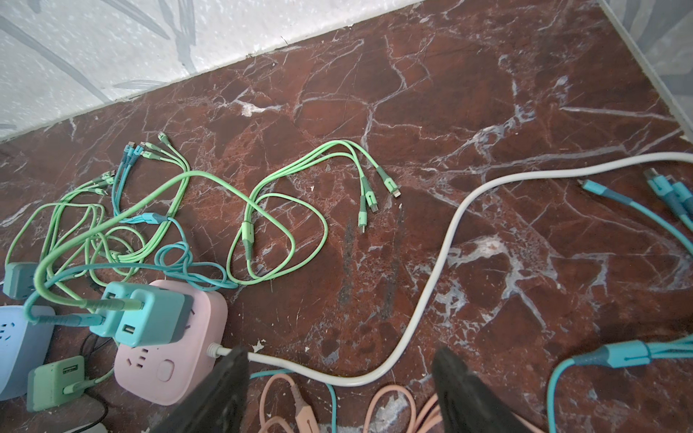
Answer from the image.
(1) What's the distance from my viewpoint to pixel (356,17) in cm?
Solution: 37.1
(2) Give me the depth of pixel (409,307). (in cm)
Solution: 22.2
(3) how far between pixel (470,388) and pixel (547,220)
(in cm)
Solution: 21.3
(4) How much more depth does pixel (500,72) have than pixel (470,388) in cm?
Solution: 20.4
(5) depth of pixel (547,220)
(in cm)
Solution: 21.7
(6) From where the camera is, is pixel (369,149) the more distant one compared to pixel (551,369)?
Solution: yes
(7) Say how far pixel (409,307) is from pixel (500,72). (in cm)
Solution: 26.3
